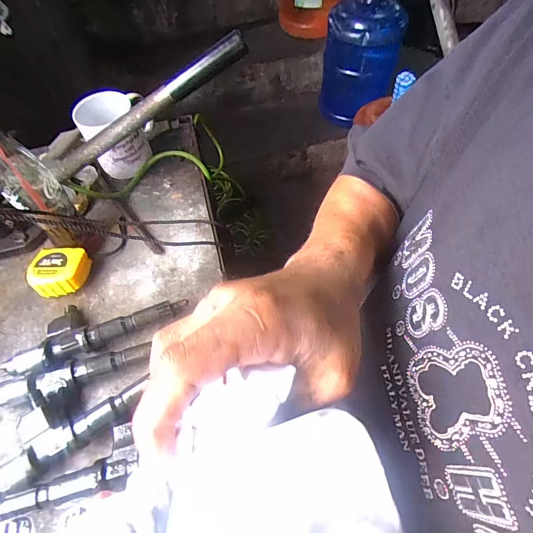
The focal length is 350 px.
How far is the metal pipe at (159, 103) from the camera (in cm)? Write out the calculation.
Endpoints: (57, 179), (244, 39)
Actual size ≈ 27.2 cm
Size in pixels = √((244 − 57)² + (179 − 39)²) = 234 px
Distance = focal length × actual size ÷ size in pixels = 350 × 27.2 ÷ 234 = 40.7 cm
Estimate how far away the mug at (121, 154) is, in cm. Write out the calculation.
Endpoints: (113, 90), (113, 178)
Actual size ≈ 13.5 cm
Size in pixels = 178 − 90 = 88 px
Distance = focal length × actual size ÷ size in pixels = 350 × 13.5 ÷ 88 = 53.7 cm
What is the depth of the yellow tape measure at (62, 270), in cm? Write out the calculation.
Endpoints: (26, 271), (90, 271)
Actual size ≈ 8.2 cm
Size in pixels = 90 − 26 = 64 px
Distance = focal length × actual size ÷ size in pixels = 350 × 8.2 ÷ 64 = 44.8 cm
